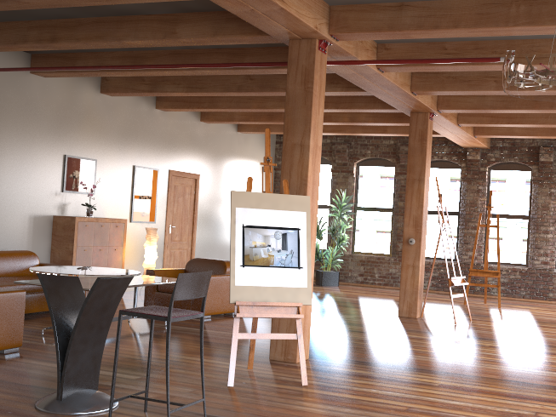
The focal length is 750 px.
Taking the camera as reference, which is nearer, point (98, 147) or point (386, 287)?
point (98, 147)

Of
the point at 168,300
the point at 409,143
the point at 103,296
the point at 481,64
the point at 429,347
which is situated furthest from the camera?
the point at 409,143

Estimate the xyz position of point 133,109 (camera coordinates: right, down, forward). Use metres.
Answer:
(-2.37, -1.63, 12.65)

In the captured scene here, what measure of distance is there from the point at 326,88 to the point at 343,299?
14.6 feet

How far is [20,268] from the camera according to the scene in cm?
1009

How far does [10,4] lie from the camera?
275 inches

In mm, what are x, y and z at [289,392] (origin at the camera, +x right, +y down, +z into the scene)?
(95, 1438, 5892)

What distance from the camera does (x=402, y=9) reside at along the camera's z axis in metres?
6.80

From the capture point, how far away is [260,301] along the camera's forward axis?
6.22m

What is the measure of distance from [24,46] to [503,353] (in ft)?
21.0

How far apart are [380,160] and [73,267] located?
11869 mm

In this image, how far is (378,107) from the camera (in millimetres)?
11466

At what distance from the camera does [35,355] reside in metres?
6.94

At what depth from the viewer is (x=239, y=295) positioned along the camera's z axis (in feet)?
20.3

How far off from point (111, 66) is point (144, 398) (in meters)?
5.28

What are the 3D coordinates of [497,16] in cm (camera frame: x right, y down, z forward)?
(191, -167, 642)

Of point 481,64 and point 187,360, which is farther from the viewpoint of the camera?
point 481,64

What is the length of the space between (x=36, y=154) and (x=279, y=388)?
20.3ft

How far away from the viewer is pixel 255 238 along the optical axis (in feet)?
20.8

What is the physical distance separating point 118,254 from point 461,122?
592 cm

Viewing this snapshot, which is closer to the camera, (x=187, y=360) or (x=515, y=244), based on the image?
(x=187, y=360)

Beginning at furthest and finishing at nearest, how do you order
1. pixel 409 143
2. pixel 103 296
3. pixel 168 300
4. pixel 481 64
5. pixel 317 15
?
1. pixel 409 143
2. pixel 168 300
3. pixel 481 64
4. pixel 317 15
5. pixel 103 296

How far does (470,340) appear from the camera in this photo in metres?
9.11
